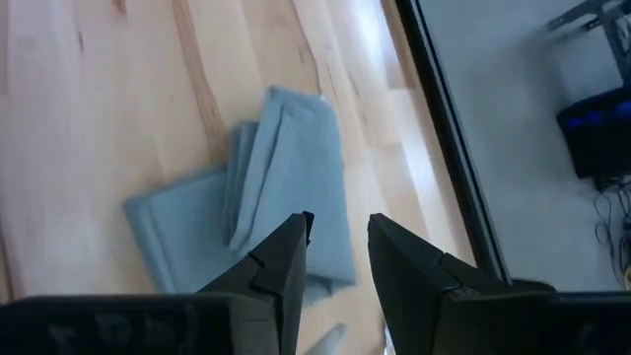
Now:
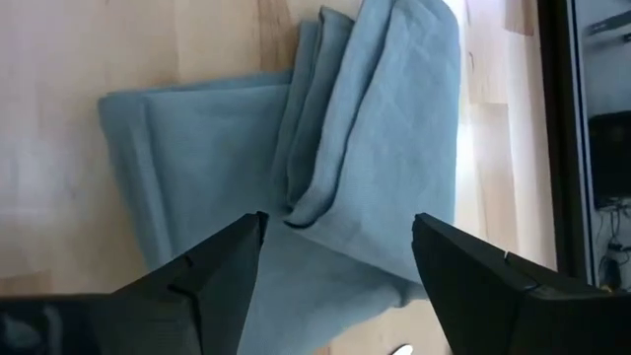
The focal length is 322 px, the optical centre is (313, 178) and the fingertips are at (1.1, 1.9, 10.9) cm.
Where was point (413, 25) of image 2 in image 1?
[296, 121]
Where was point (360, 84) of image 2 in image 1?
[264, 166]
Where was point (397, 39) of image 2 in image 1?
[286, 133]
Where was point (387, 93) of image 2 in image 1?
[283, 167]
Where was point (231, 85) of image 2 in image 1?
[192, 180]
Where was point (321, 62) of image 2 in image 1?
[240, 157]
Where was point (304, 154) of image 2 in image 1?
[237, 213]
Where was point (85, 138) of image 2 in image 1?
[117, 225]
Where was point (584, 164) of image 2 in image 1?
[471, 172]
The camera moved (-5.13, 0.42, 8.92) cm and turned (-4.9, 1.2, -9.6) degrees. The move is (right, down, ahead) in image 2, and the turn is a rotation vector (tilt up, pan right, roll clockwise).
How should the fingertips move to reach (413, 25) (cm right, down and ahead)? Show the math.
In image 1: (296, 121)
Lens distortion: small
With the camera's turn undone = (296, 121) rotated by (4.9, -1.2, 9.6) degrees = (301, 89)
Parallax in x = 301 - 413 = -112 px
Pixels from centre = 301 - 313 = -12 px
Depth = (focal length · move right - pixels from centre · move ahead) / parallax = (322 · (-5.13) - (-12) · 8.92) / (-112) = (-1651.86 - (-107.04)) / (-112) = -1544.82 / (-112) = 13.8 cm
Right of the camera = (x - centre x) · depth / focal length = (413 - 313) · 13.8 / 322 = 4.3 cm
Down from the camera = (y - centre y) · depth / focal length = (25 - 178) · 13.8 / 322 = -6.6 cm
From the fingertips = (right, down, depth) - fingertips = (4.3, -6.6, 13.8) - (1.1, 1.9, 10.9) = (3.2, -8.5, 2.9) cm
Would closing now pinch that exact spot? no
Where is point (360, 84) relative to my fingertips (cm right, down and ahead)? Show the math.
In image 1: (264, 166)
Lens distortion: small
With the camera's turn undone = (264, 166) rotated by (4.9, -1.2, 9.6) degrees = (262, 130)
Parallax in x = 262 - 360 = -98 px
Pixels from centre = 262 - 313 = -51 px
Depth = (focal length · move right - pixels from centre · move ahead) / parallax = (322 · (-5.13) - (-51) · 8.92) / (-98) = (-1651.86 - (-454.92)) / (-98) = -1196.94 / (-98) = 12.2 cm
Right of the camera = (x - centre x) · depth / focal length = (360 - 313) · 12.2 / 322 = 1.8 cm
Down from the camera = (y - centre y) · depth / focal length = (84 - 178) · 12.2 / 322 = -3.6 cm
From the fingertips = (right, down, depth) - fingertips = (1.8, -3.6, 12.2) - (1.1, 1.9, 10.9) = (0.7, -5.5, 1.3) cm
Would closing now pinch that exact spot? no
